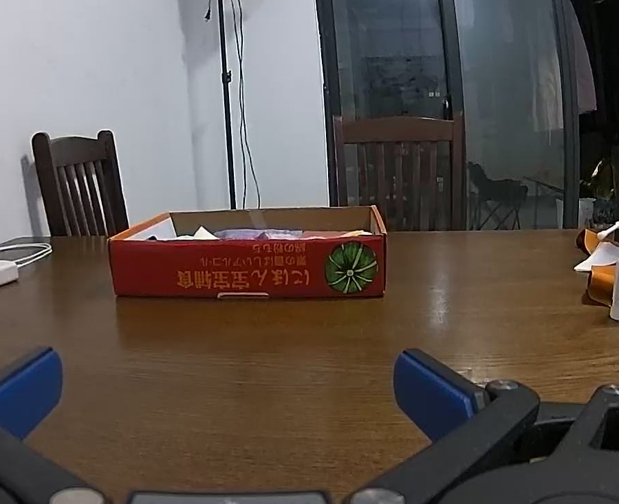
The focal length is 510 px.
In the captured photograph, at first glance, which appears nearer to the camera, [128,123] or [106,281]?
[106,281]

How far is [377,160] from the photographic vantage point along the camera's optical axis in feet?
5.131

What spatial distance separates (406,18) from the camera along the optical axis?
6.987 feet

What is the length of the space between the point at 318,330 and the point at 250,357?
83 mm

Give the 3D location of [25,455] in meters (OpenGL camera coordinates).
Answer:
(-0.040, -0.030, -0.061)

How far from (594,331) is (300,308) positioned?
30.4cm

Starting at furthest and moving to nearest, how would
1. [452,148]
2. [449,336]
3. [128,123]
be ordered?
1. [128,123]
2. [452,148]
3. [449,336]

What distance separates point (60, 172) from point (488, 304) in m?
1.020

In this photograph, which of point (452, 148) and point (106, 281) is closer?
point (106, 281)

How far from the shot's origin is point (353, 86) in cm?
222.7

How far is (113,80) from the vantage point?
148.2 centimetres

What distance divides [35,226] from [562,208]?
7.184 ft

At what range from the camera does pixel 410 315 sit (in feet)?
1.662

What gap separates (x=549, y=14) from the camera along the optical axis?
2018 mm

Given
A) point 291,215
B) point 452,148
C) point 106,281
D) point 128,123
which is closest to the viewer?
point 106,281

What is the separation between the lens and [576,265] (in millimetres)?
635

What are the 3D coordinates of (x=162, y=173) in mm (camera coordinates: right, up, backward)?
(-558, 302, -1886)

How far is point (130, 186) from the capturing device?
1616 millimetres

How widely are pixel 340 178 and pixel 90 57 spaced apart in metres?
0.843

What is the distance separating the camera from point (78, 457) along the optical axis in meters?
0.273

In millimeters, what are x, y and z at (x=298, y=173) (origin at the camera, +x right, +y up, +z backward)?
(-47, 341, -2211)

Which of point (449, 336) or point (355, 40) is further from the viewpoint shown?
point (355, 40)

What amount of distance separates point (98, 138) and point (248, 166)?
90.5 centimetres
